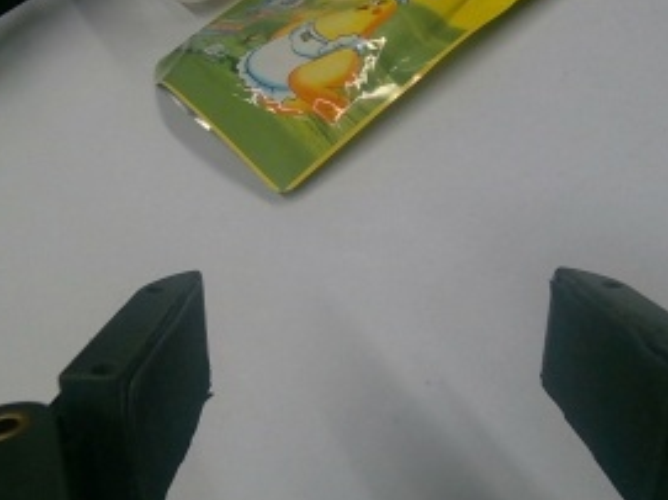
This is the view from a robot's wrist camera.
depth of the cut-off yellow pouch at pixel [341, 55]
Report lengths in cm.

The depth is 21.8 cm.

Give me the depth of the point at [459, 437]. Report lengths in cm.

I'd say 13.6 cm.

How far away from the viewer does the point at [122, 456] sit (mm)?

Approximately 66 mm.

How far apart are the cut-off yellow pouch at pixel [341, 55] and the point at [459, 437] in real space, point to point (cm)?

Close to 15.3 cm.

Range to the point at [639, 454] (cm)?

7.2 cm or so.

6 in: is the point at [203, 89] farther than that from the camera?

Yes.

